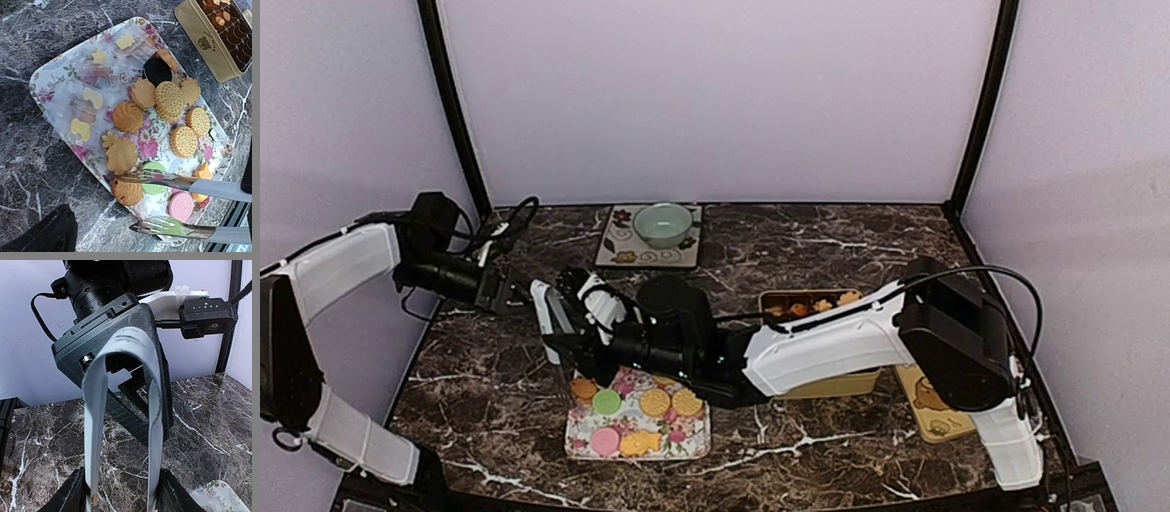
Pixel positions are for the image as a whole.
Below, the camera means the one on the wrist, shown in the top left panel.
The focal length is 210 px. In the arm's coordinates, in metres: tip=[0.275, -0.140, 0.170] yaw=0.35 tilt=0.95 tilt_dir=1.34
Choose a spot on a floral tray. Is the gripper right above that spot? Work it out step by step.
Floral tray: pixel (59, 79)
Going straight down, the gripper lands at: (76, 191)
Gap right in the image ~ -0.034 m
Gap up in the image ~ 0.123 m
Image right, in the arm's axes = (cos(yaw), sin(yaw)) = (cos(0.35), sin(0.35)) = (0.939, 0.343)
Image up, in the arm's axes = (-sin(yaw), cos(yaw)) = (-0.343, 0.939)
Move = gap right * image right + gap up * image up = -0.034 * (0.939, 0.343) + 0.123 * (-0.343, 0.939) = (-0.074, 0.104) m
Goal = tip + move = (0.275, -0.140) + (-0.074, 0.104) = (0.201, -0.036) m
Distance to move = sqrt((-0.074)**2 + 0.104**2) = 0.128 m
Lined up (within 0.02 m)? 0.128 >= 0.02, so no
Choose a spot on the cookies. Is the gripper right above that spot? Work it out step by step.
Cookies: pixel (170, 100)
Going straight down, the gripper lands at: (76, 191)
Gap right in the image ~ 0.110 m
Gap up in the image ~ 0.120 m
Image right, in the arm's axes = (cos(yaw), sin(yaw)) = (cos(0.35), sin(0.35)) = (0.939, 0.343)
Image up, in the arm's axes = (-sin(yaw), cos(yaw)) = (-0.343, 0.939)
Move = gap right * image right + gap up * image up = 0.110 * (0.939, 0.343) + 0.120 * (-0.343, 0.939) = (0.062, 0.150) m
Goal = tip + move = (0.275, -0.140) + (0.062, 0.150) = (0.337, 0.010) m
Distance to move = sqrt(0.062**2 + 0.150**2) = 0.162 m
Lined up (within 0.02 m)? 0.162 >= 0.02, so no
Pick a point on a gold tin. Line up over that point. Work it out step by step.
Gold tin: pixel (198, 32)
Going straight down, the gripper lands at: (76, 191)
Gap right in the image ~ 0.185 m
Gap up in the image ~ 0.273 m
Image right, in the arm's axes = (cos(yaw), sin(yaw)) = (cos(0.35), sin(0.35)) = (0.939, 0.343)
Image up, in the arm's axes = (-sin(yaw), cos(yaw)) = (-0.343, 0.939)
Move = gap right * image right + gap up * image up = 0.185 * (0.939, 0.343) + 0.273 * (-0.343, 0.939) = (0.080, 0.320) m
Goal = tip + move = (0.275, -0.140) + (0.080, 0.320) = (0.355, 0.180) m
Distance to move = sqrt(0.080**2 + 0.320**2) = 0.330 m
Lined up before moving (within 0.02 m)? 0.330 >= 0.02, so no
